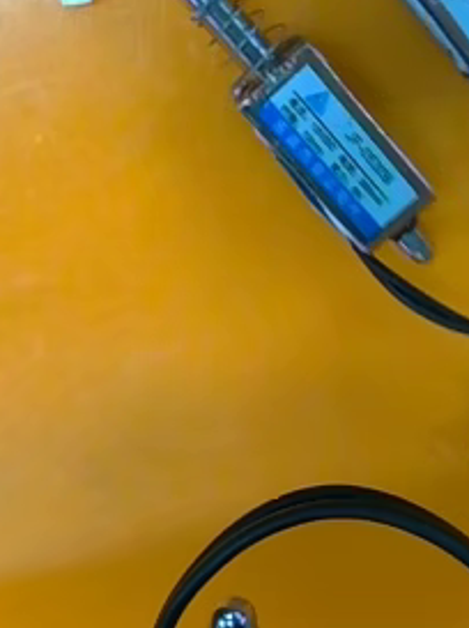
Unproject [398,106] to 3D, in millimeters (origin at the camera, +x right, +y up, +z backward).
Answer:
(26, 33, -144)

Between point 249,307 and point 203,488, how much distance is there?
3.6cm

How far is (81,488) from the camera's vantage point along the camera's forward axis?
0.165 metres

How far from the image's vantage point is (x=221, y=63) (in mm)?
140

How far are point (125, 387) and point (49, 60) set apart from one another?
0.184ft

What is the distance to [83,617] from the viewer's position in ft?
0.574

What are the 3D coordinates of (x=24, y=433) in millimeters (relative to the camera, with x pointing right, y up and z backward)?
(-37, -21, -160)

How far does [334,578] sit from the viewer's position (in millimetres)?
175

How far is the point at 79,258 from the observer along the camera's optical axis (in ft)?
0.489

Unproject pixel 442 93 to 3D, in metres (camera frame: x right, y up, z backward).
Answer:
(0.033, 0.035, -0.143)

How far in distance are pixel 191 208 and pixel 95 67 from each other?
0.027m

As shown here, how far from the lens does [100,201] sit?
146 mm

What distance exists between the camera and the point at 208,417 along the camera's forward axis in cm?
16.1

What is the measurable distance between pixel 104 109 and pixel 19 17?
0.018 metres

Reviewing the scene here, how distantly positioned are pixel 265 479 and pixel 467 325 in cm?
4.6

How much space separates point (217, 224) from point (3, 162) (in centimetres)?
3.5

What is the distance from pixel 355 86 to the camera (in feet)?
0.467

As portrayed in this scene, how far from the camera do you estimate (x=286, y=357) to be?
15.8cm
